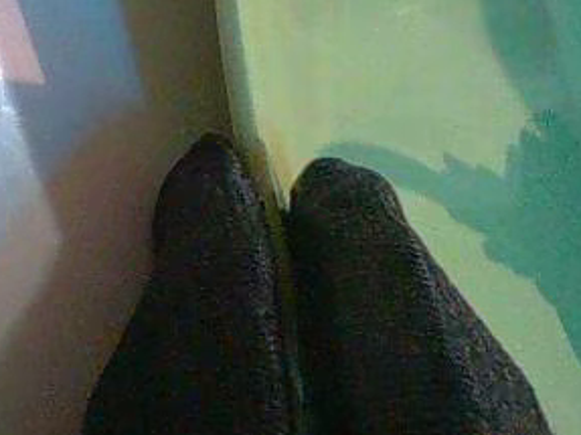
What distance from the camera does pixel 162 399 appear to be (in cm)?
6.5

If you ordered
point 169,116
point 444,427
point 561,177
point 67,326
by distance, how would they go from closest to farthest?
point 444,427 → point 67,326 → point 169,116 → point 561,177

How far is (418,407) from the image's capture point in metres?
0.064

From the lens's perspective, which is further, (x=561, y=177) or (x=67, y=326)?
(x=561, y=177)

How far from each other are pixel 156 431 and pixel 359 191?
3.5 cm

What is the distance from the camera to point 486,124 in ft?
0.566

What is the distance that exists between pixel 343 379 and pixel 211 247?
0.057 ft

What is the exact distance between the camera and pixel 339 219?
8.2 centimetres

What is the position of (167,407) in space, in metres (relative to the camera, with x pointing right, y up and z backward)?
(-0.010, -0.015, -0.064)

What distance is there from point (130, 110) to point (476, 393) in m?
0.055

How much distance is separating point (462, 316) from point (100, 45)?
54 mm

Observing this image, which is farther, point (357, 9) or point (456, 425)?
point (357, 9)

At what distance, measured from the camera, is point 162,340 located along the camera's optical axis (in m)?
0.069

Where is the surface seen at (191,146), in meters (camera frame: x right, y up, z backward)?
(-0.013, 0.009, -0.107)

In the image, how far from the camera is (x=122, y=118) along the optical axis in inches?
3.89

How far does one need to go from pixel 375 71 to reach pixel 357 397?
8.4cm

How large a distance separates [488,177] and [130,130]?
8.9 centimetres

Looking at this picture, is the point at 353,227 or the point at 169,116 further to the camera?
the point at 169,116

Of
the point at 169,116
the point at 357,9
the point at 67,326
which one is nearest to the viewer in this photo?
the point at 67,326

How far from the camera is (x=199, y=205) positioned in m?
0.083

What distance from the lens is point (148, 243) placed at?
3.83 inches

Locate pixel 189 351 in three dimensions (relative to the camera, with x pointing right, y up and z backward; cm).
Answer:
(-0.8, -1.1, -6.7)

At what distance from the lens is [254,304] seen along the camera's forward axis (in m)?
0.071
